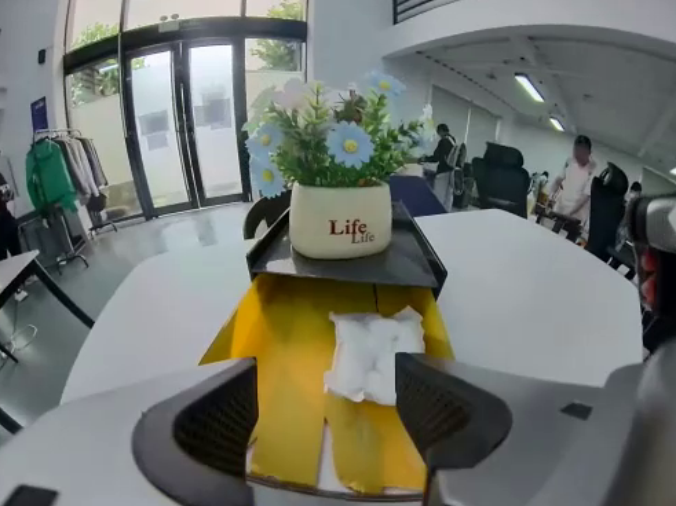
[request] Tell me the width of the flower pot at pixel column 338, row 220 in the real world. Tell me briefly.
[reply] Best guess: 2.9 inches.
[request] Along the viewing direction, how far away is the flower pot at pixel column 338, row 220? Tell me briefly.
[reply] It's roughly 7.9 inches from the lens.
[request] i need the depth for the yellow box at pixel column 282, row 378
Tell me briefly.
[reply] It's about 6.7 inches away.
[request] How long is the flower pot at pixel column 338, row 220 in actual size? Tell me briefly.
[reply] It's 4.4 inches long.
